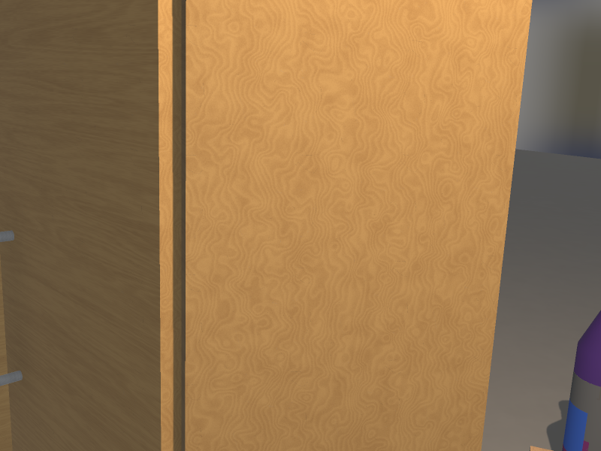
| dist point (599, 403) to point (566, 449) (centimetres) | 9 |
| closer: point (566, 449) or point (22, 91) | point (22, 91) |
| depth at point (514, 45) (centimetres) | 39 |
